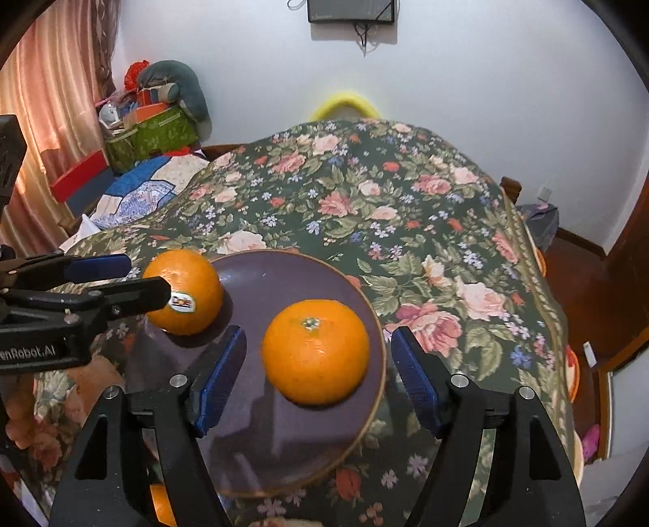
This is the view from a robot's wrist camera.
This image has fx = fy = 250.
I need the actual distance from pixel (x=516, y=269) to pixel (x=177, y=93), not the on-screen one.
approx 170.0 centimeters
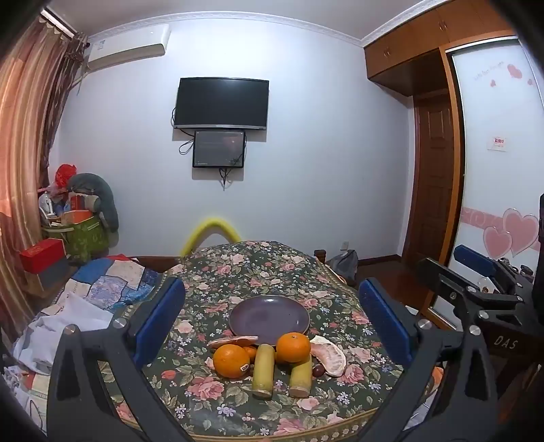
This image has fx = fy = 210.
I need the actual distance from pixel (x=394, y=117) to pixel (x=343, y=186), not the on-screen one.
approx 108.9 centimeters
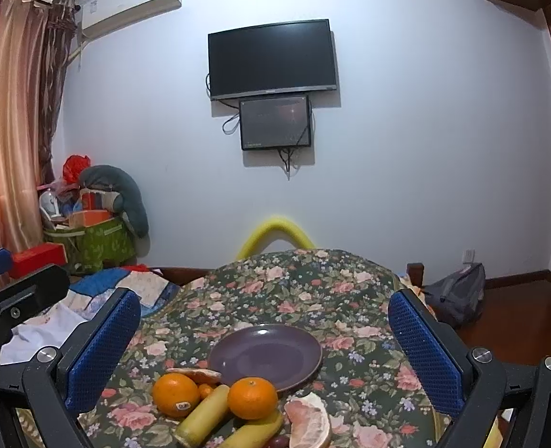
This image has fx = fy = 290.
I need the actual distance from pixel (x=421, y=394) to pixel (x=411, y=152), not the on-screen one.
approx 147.0 centimeters
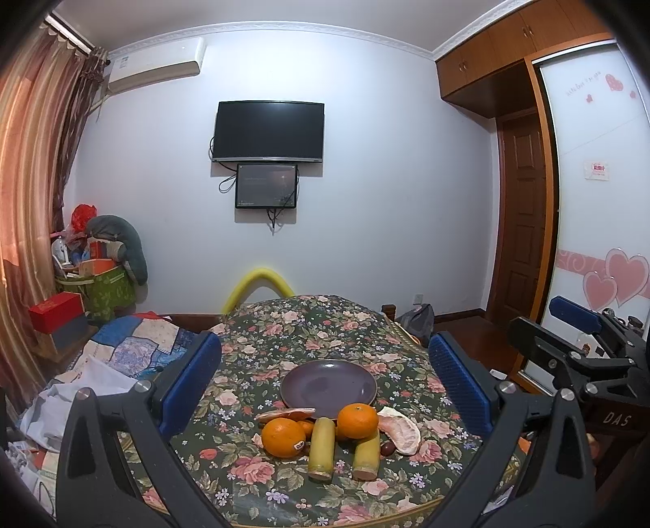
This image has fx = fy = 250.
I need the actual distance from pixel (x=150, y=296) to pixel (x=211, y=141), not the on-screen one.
approx 119.9 centimeters
